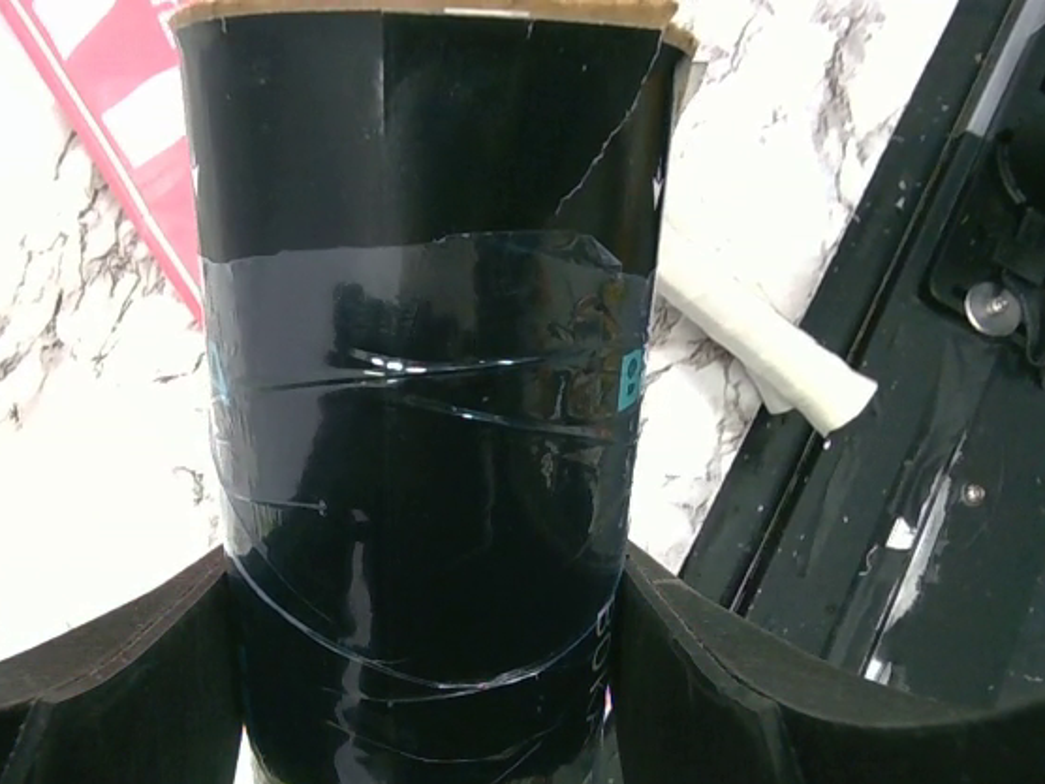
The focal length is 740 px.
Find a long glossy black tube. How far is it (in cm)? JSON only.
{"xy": [429, 188], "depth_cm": 8.0}
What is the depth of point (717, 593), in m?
0.339
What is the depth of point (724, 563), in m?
0.341
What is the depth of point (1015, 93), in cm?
40.5
